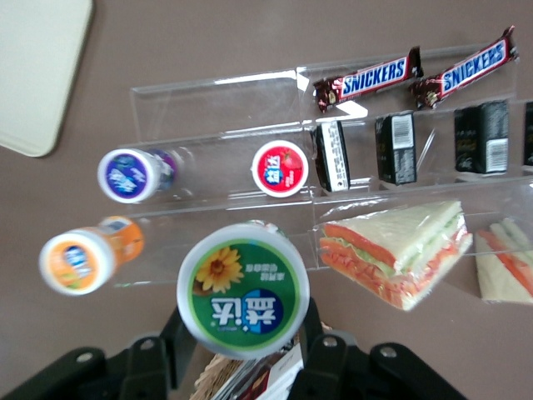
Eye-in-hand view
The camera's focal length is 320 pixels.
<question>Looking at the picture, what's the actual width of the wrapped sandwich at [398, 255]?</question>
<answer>I'd say 5.0 inches.</answer>
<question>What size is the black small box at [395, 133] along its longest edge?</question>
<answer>Roughly 2.8 inches.</answer>
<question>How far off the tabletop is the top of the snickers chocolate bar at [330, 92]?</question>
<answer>Its top is 1.9 inches up.</answer>
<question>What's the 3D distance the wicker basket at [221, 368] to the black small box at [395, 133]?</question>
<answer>They're about 16.4 inches apart.</answer>
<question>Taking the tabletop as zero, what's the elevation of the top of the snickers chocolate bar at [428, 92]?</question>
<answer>Its top is 1.9 inches up.</answer>
